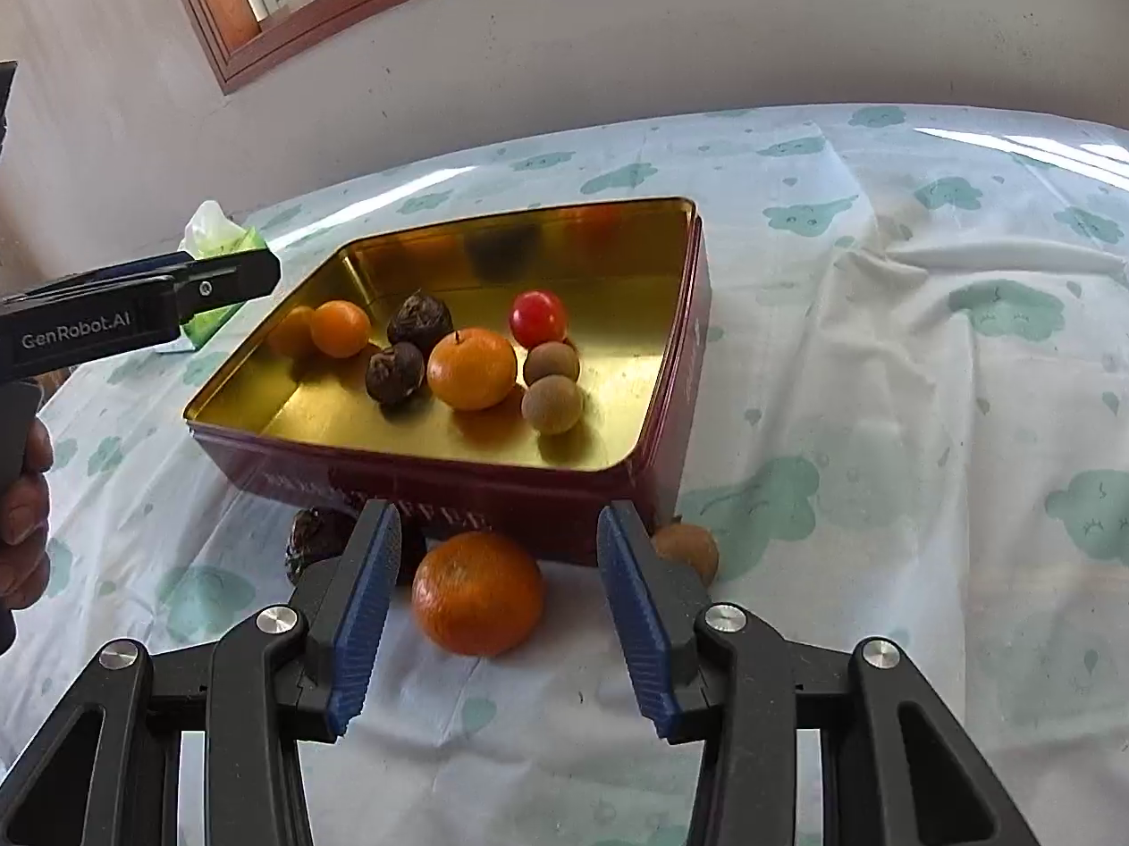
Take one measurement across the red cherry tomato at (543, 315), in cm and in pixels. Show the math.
Actual span ≈ 2.8 cm
Endpoints: (510, 325), (565, 310)
Apparent span = √((565 - 510)² + (325 - 310)²) = 57 px
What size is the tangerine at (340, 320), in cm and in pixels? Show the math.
Actual span ≈ 3.6 cm
Endpoints: (340, 300), (340, 358)
Apparent span = 358 - 300 = 58 px
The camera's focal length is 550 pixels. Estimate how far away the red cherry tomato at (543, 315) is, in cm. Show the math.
Distance = focal length · actual span / apparent span = 550 · 2.8 / 57 = 27.0 cm
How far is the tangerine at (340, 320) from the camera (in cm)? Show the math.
Distance = focal length · actual span / apparent span = 550 · 3.6 / 58 = 34.1 cm
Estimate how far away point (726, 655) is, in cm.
6.9
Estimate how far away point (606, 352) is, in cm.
26.2
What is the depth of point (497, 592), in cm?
15.1
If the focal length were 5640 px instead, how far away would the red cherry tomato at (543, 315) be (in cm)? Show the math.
Distance = focal length · actual span / apparent span = 5640 · 2.8 / 57 = 277.1 cm
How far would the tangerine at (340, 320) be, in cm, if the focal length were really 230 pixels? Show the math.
Distance = focal length · actual span / apparent span = 230 · 3.6 / 58 = 14.3 cm
